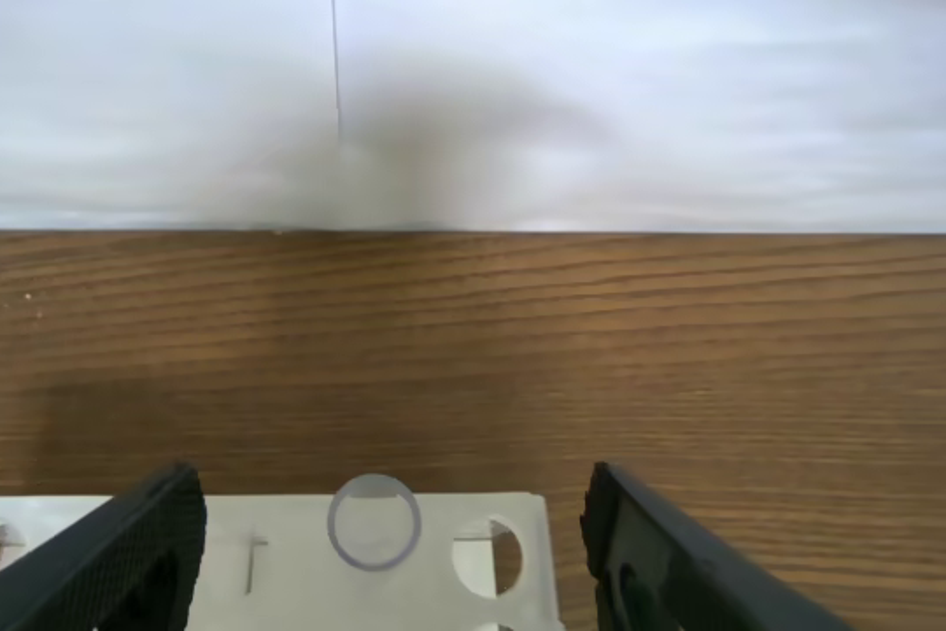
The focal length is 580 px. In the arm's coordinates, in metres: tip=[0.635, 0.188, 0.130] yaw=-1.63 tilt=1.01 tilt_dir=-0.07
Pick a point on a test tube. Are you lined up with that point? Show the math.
Test tube: at (374, 523)
Where the gripper would land if lowered straight down: (388, 541)
Error right in the image ≈ -0.004 m
Error up in the image ≈ 0.005 m
Image right, in the arm's axes = (cos(yaw), sin(yaw)) = (cos(-1.63), sin(-1.63)) = (-0.059, -0.998)
Image up, in the arm's axes = (-sin(yaw), cos(yaw)) = (0.998, -0.059)
Move = error right × image right + error up × image up = -0.004 × (-0.059, -0.998) + 0.005 × (0.998, -0.059) = (0.005, 0.004) m
Goal = tip + move = (0.635, 0.188) + (0.005, 0.004) = (0.640, 0.192) m
Length of the move = √(0.005² + 0.004²) = 0.006 m
Lined up (within 0.02 m)? 0.006 < 0.02, so yes
